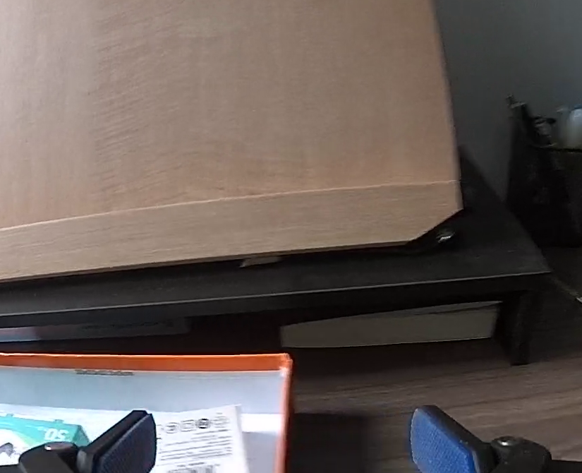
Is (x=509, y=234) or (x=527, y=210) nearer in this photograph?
(x=509, y=234)

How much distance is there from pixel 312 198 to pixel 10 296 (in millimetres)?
204

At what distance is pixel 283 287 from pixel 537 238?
0.874 feet

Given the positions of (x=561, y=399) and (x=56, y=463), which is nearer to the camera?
(x=56, y=463)

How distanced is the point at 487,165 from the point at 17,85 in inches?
16.31

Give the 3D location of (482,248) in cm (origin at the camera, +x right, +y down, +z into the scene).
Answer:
(11.6, 0.5, 30.6)

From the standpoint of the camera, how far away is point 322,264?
0.997 ft

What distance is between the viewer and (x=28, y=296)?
30.6 centimetres

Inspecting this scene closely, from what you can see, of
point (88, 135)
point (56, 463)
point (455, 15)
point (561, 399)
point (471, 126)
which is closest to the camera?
point (56, 463)

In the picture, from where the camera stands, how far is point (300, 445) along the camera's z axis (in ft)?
0.935

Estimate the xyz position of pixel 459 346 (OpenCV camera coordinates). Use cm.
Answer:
(11.5, 7.3, 33.8)

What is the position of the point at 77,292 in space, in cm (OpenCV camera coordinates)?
(-13.0, 3.2, 30.3)

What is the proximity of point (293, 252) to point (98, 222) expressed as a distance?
0.394 ft

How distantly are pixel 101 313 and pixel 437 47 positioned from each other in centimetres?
26.6

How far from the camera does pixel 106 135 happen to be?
324 mm

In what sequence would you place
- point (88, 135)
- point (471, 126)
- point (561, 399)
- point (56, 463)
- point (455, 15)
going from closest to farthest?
point (56, 463), point (561, 399), point (88, 135), point (455, 15), point (471, 126)

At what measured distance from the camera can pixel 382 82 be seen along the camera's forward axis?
31.8 centimetres

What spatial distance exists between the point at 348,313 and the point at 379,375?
0.046m

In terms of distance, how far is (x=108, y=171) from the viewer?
12.73 inches

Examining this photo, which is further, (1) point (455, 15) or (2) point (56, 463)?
(1) point (455, 15)

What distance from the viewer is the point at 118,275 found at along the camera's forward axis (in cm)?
31.2

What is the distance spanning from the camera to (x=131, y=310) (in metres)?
0.290

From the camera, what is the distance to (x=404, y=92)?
317 millimetres
